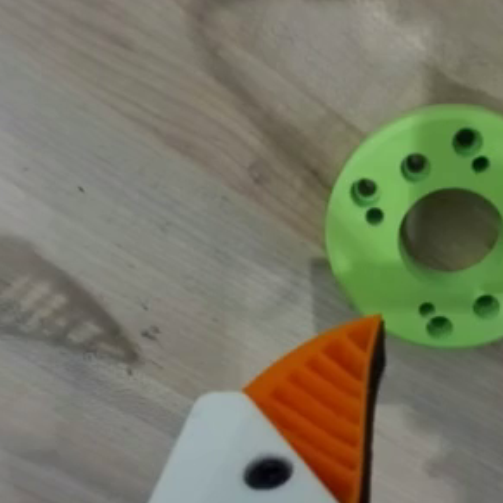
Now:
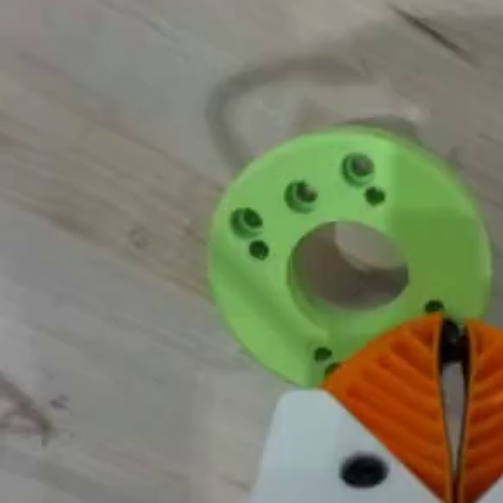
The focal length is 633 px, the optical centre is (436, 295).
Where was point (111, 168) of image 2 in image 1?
[240, 91]
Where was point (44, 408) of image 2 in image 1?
[133, 337]
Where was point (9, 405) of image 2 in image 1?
[97, 329]
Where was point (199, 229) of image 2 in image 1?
[326, 172]
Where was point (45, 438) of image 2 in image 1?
[131, 367]
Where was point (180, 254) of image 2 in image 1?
[302, 197]
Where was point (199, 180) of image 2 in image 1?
[335, 118]
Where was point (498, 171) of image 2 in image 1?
out of view
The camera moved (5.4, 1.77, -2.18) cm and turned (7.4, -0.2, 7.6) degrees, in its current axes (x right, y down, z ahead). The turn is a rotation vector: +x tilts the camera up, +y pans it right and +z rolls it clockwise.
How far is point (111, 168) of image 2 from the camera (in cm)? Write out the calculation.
Same point in image 1: (240, 91)
Lens distortion: small
Without the rotation = (240, 91) rotated by (-7.4, 0.2, -7.6) degrees = (229, 204)
Parallax in x = 229 - 111 = 118 px
Pixels from centre = 229 - 436 = -207 px
Depth = (focal length × move right - pixels from centre × move ahead) / parallax = (633 × 5.4 - (-207) × (-2.18)) / 118 = (3418.2 - 451.26) / 118 = 2966.94 / 118 = 25.1 cm
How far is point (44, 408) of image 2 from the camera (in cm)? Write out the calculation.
Same point in image 1: (133, 337)
Lens distortion: small
Without the rotation = (133, 337) rotated by (-7.4, 0.2, -7.6) degrees = (143, 461)
Parallax in x = 143 - 44 = 99 px
Pixels from centre = 143 - 436 = -293 px
Depth = (focal length × move right - pixels from centre × move ahead) / parallax = (633 × 5.4 - (-293) × (-2.18)) / 99 = (3418.2 - 638.74) / 99 = 2779.46 / 99 = 28.1 cm
